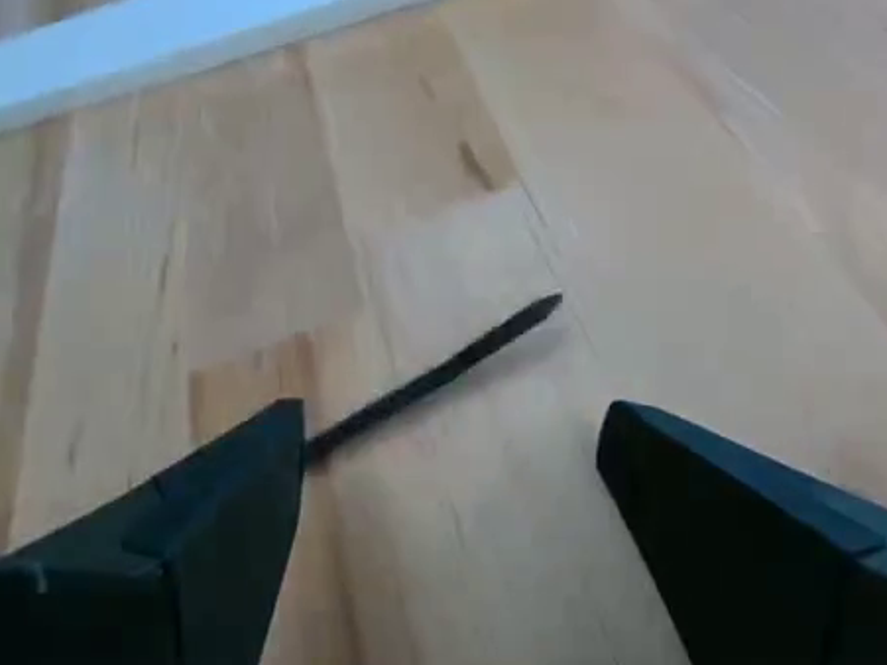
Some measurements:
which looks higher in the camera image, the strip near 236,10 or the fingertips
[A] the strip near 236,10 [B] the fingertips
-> [A] the strip near 236,10
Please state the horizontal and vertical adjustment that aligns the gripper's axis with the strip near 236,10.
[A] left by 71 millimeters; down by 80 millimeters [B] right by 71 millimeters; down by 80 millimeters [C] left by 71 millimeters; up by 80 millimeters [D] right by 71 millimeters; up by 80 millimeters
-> [C] left by 71 millimeters; up by 80 millimeters
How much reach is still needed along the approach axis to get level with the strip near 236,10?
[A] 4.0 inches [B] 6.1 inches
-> [B] 6.1 inches
